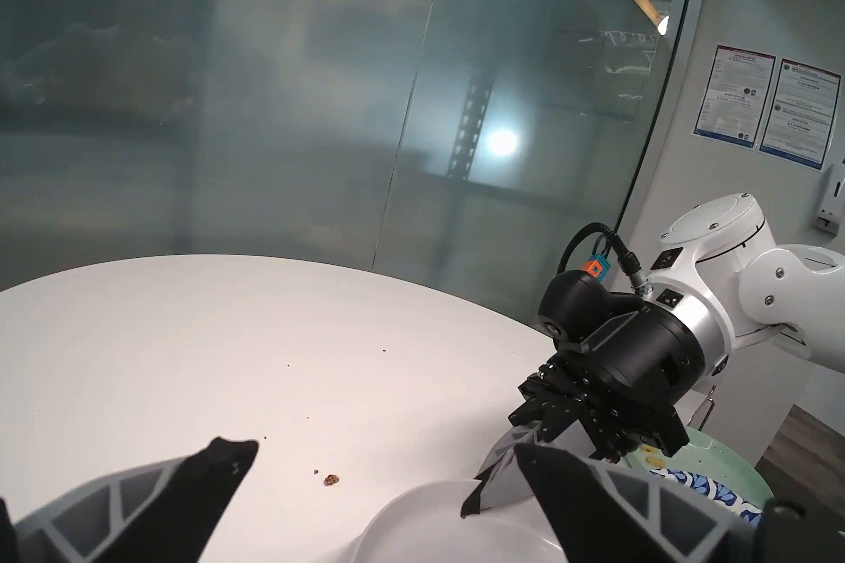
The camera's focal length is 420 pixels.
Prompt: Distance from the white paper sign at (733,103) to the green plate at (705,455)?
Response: 180.9 centimeters

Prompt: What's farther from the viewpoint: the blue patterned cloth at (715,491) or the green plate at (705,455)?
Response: the green plate

